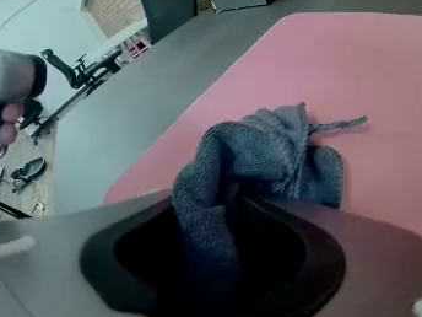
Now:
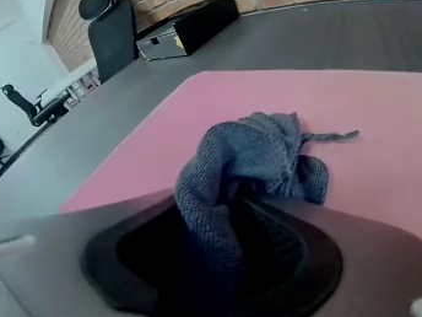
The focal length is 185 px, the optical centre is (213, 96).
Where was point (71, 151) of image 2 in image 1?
[164, 78]
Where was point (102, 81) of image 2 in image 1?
[153, 42]
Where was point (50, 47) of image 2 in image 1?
[88, 14]
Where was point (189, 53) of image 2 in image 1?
[269, 2]
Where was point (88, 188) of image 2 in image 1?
[210, 96]
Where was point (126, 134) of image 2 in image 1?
[233, 57]
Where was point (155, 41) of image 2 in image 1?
out of view
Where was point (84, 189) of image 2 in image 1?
[203, 98]
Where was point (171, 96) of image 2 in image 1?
[270, 29]
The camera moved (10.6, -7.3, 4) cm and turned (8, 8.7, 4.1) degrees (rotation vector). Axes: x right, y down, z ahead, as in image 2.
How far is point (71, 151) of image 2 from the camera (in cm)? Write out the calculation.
Same point in image 1: (164, 78)
Lens distortion: too large to triangulate
Estimated depth ≈ 26.4 cm
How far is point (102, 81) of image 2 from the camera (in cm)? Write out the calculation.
Same point in image 1: (153, 42)
Lens distortion: too large to triangulate
Estimated depth ≈ 97.6 cm
